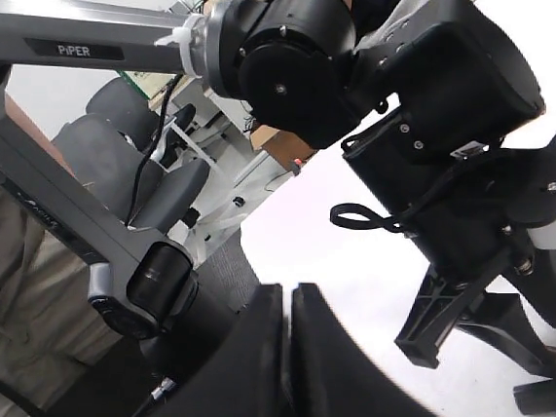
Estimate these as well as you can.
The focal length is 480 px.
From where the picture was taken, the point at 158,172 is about 288.7 centimetres away.
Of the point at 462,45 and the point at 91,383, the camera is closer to the point at 462,45.
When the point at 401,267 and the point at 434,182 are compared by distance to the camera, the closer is the point at 434,182.
